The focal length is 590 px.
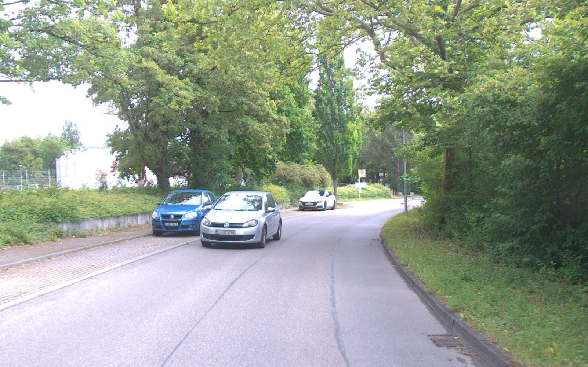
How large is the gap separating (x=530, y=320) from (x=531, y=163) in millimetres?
3637

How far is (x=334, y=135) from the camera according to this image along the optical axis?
46619 mm

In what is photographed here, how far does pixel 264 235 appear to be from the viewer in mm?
16096

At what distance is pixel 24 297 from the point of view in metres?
8.26

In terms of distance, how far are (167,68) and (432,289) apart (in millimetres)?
20276

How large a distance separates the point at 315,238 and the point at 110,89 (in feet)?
37.1

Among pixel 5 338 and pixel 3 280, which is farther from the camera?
pixel 3 280

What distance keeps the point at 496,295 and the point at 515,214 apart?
4513 millimetres

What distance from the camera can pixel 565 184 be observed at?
382 inches

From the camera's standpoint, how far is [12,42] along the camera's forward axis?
1554cm

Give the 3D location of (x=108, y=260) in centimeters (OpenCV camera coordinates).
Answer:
(-398, 157, 1259)

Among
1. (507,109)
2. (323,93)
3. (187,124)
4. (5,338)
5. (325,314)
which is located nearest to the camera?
(5,338)

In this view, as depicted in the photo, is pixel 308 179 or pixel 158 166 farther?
pixel 308 179

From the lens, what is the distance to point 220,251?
15.0 m

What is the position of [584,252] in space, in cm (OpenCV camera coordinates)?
(470, 106, 967)

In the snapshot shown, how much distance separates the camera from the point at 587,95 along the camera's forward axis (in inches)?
347

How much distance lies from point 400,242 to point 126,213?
10.3m

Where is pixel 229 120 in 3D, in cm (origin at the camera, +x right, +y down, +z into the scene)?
(-304, -286, 2814)

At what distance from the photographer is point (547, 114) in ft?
31.5

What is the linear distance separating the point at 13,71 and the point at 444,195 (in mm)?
14401

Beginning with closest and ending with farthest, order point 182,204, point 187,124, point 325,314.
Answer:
point 325,314 → point 182,204 → point 187,124

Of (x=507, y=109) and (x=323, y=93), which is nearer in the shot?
(x=507, y=109)

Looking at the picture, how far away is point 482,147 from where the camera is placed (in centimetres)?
1378
